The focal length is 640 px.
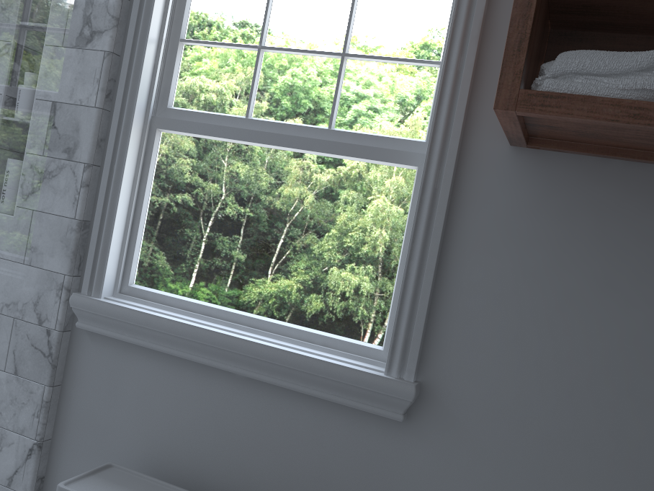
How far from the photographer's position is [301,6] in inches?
580

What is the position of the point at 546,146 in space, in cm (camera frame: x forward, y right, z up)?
(140, 48, 22)

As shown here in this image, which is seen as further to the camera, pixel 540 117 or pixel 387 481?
pixel 387 481

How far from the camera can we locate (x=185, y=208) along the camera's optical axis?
13.9m

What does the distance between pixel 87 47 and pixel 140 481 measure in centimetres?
436

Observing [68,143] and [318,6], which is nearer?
[68,143]

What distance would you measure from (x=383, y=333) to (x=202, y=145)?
572 cm

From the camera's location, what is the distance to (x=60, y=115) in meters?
4.86

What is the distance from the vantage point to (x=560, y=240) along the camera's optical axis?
1.41 metres

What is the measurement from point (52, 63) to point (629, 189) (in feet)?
15.3

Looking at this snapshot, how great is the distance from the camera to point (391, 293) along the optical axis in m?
13.7

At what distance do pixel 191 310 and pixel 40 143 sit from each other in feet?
11.5

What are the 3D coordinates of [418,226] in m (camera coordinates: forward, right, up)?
(1.50, 0.22, 0.05)

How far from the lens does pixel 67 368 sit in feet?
6.16

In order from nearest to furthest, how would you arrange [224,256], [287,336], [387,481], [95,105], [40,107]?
[387,481]
[287,336]
[95,105]
[40,107]
[224,256]

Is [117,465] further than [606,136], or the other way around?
[117,465]

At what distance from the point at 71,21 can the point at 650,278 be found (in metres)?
4.98

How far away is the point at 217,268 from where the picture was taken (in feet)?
45.4

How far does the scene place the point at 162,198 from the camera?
13881mm

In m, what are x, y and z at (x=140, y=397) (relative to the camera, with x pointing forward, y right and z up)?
(1.78, -0.52, -0.42)

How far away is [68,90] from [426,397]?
439 centimetres

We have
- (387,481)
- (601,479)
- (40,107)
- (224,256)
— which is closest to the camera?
(601,479)

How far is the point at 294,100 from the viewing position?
14.5 metres
